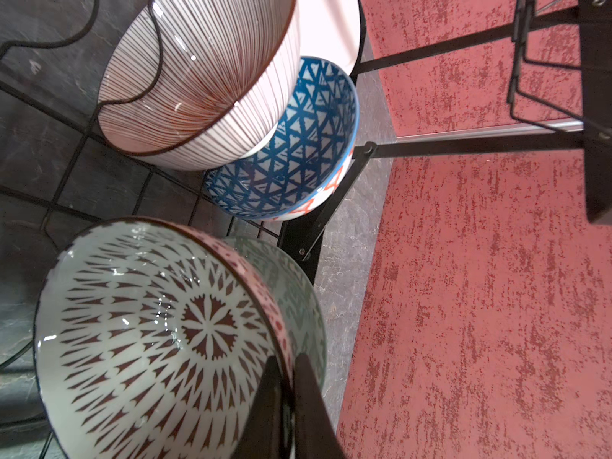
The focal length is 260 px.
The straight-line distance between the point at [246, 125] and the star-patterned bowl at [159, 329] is 109 mm.
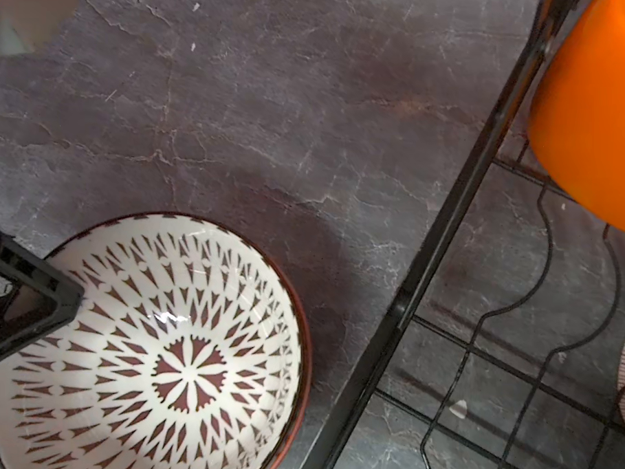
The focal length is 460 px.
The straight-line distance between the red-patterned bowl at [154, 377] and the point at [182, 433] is 28 mm.
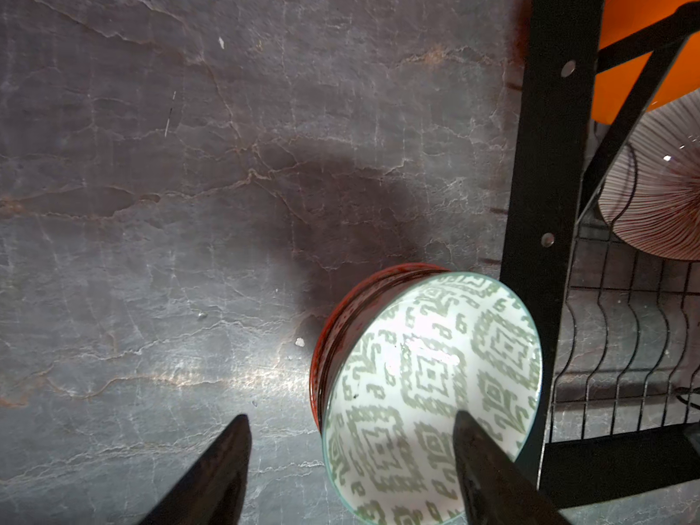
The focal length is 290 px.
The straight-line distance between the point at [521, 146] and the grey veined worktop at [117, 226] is 258 mm.
